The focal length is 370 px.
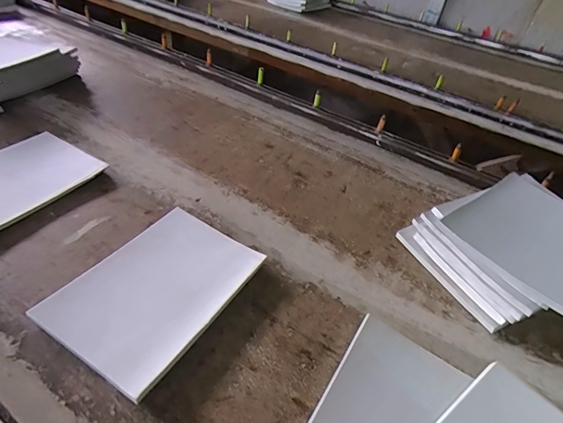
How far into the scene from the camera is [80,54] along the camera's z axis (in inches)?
42.52

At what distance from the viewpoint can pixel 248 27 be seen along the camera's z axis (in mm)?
1482

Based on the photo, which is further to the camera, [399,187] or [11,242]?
[399,187]

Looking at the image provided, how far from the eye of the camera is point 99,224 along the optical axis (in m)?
0.647

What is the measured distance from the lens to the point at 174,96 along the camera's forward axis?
110.4cm

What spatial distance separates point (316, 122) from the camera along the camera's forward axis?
3.282 ft

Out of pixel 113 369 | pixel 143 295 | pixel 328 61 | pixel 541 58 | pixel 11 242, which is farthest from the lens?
pixel 541 58

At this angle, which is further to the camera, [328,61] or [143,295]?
[328,61]

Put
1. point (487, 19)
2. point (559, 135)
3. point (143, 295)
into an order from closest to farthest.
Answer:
1. point (143, 295)
2. point (559, 135)
3. point (487, 19)

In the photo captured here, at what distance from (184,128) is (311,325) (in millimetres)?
607

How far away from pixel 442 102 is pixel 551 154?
1.166 feet

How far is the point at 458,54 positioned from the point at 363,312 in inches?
59.07

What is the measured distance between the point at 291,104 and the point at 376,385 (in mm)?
785

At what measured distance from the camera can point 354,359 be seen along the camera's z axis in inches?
19.32

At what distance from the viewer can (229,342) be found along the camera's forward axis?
0.505m

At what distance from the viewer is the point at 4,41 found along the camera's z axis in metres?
1.135

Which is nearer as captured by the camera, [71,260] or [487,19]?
[71,260]

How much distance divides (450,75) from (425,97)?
1.195ft

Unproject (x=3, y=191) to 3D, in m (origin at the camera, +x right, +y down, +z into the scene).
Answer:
(-0.587, -0.043, 0.776)

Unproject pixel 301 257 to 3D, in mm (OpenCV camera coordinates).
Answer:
(35, 80, 636)

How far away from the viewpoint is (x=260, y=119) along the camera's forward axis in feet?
3.238

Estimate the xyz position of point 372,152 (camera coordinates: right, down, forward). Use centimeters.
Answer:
(22.9, -15.0, 92.8)

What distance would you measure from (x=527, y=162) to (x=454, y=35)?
95.4 cm
